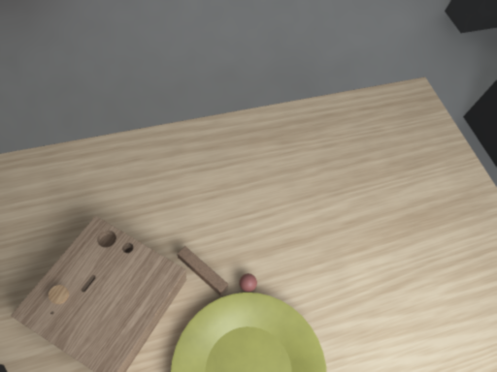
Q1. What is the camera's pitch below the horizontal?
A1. 61 degrees

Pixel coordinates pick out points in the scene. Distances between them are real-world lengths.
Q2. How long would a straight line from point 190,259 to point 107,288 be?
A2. 11.8cm

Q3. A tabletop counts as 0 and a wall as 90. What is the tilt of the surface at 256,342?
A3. 0 degrees

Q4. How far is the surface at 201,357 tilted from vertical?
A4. 69 degrees

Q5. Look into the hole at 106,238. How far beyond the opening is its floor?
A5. 1.5cm

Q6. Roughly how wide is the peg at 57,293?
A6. 2.2cm

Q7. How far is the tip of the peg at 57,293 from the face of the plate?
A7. 0.7cm

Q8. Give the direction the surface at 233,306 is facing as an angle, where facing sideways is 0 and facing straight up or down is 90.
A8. 70 degrees

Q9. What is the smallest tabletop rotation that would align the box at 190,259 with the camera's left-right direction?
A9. 40 degrees

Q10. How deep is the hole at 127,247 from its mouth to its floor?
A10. 1.9cm

